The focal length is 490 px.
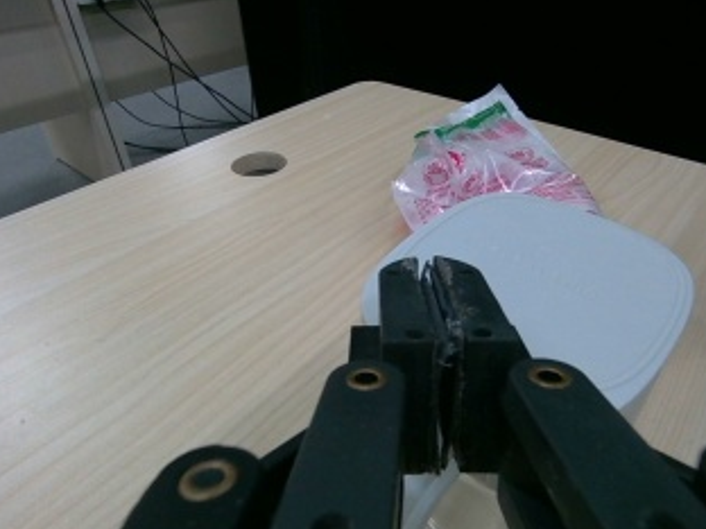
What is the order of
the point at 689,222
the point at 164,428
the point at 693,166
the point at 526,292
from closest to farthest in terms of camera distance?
the point at 526,292
the point at 164,428
the point at 689,222
the point at 693,166

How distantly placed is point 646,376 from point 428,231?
8.0 centimetres

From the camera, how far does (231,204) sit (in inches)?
15.42

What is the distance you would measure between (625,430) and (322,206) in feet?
1.102

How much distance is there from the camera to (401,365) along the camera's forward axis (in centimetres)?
8.0

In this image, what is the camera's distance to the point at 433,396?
80mm

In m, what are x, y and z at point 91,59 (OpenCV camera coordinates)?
(-0.717, -0.565, 1.398)

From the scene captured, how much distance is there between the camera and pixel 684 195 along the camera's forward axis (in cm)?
38.0

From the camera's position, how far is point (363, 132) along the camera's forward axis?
49.9 cm

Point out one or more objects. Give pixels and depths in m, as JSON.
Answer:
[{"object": "bag", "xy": [478, 163], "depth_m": 0.338}]

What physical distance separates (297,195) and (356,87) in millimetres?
273

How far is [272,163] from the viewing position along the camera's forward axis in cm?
44.6

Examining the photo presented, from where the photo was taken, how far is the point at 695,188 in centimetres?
38.8

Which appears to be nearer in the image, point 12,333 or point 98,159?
point 12,333

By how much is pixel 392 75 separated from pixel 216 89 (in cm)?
73.3

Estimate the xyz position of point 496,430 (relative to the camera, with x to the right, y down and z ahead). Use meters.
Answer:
(0.024, 0.027, 0.079)

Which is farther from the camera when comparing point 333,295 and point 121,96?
point 121,96

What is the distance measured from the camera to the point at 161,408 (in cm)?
24.0
